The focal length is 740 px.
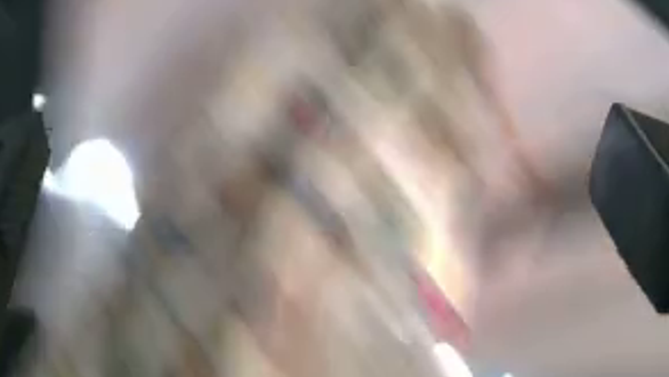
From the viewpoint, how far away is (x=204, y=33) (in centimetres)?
95.9

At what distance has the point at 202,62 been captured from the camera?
102.3 centimetres

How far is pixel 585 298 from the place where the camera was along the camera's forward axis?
1350mm

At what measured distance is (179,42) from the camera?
98.6cm

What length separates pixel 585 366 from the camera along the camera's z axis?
5.022 feet
